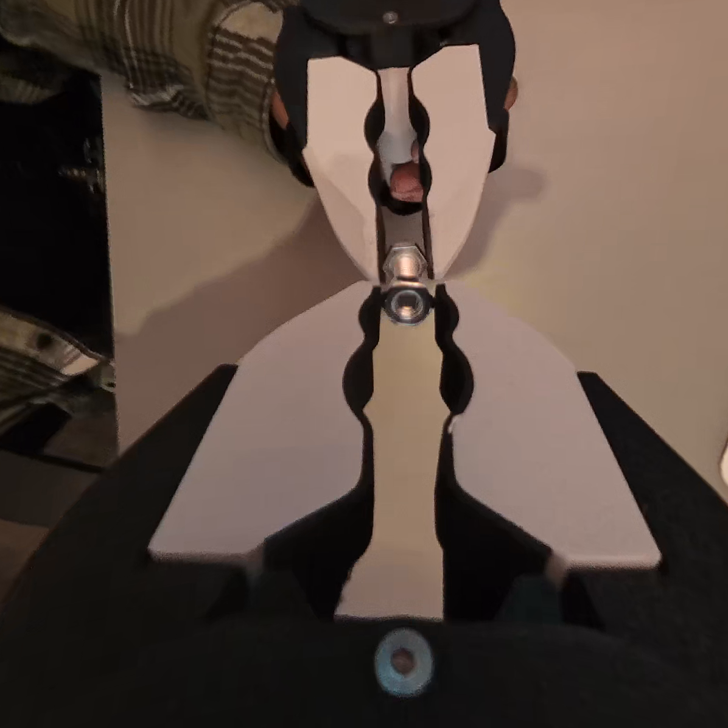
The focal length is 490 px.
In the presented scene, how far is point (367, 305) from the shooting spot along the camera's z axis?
0.377 feet

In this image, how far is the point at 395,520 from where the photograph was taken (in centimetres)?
46.2

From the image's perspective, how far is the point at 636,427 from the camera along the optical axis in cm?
8.0

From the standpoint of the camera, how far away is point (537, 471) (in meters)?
0.07

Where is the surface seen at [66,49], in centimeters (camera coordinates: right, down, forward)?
(-18.2, -19.6, 30.6)

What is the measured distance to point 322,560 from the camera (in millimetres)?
74

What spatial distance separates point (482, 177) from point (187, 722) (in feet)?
0.52

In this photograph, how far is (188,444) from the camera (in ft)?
0.27

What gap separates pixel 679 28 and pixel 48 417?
766mm

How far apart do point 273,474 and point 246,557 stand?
13 millimetres

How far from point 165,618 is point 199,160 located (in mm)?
370

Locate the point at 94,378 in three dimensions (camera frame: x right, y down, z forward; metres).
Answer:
(-0.313, 0.013, 0.616)

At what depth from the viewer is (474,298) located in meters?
0.12

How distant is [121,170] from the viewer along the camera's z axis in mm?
381

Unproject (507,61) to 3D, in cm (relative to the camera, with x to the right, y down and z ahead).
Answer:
(5.5, -11.4, 17.0)

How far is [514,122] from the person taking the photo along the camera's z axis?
1.043 ft
